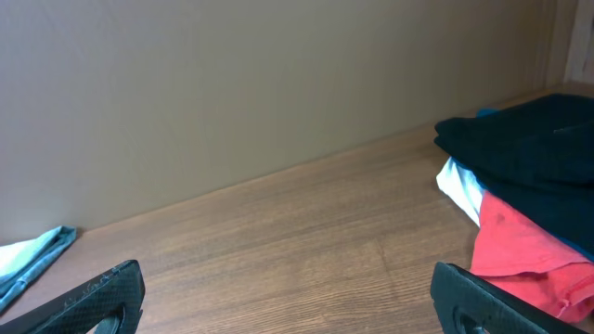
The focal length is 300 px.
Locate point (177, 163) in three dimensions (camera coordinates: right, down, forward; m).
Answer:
(-0.235, -0.004, 0.606)

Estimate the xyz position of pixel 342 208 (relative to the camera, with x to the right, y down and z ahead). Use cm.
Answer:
(7.3, 6.5, 45.9)

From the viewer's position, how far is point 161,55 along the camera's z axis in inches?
20.05

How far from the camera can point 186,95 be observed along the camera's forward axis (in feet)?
1.78

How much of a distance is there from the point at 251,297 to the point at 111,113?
16.86 inches

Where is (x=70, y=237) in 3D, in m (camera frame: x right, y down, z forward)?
(-0.491, 0.156, 0.653)

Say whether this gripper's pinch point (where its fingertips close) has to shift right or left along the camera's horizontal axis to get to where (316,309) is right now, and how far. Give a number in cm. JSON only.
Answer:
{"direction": "right", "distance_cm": 2.4}

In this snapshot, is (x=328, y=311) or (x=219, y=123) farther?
(x=219, y=123)

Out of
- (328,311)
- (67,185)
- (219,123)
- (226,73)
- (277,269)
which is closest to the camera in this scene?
(328,311)

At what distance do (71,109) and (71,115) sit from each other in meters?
0.01

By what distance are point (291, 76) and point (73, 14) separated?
36.3cm

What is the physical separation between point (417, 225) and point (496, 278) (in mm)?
111

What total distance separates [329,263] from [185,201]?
40.1 centimetres

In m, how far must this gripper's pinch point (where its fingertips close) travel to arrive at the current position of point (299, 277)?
0.28

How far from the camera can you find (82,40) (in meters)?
0.49

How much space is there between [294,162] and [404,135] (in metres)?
0.23

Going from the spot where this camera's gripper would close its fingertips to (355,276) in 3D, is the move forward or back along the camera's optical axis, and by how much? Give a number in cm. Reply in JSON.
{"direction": "forward", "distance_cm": 24.2}

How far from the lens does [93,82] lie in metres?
0.52

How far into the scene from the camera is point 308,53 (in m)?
0.52

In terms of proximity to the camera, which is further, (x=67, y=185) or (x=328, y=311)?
(x=67, y=185)

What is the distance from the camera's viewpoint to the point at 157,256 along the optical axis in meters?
0.50

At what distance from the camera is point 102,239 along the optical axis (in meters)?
0.62

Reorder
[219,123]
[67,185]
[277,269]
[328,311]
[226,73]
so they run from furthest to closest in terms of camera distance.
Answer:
[67,185], [219,123], [226,73], [277,269], [328,311]

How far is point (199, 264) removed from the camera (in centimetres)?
44.2

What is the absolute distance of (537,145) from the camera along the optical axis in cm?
38.8

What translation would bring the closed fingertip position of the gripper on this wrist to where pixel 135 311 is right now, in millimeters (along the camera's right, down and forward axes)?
(-48, 9, -5)

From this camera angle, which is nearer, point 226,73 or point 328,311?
point 328,311
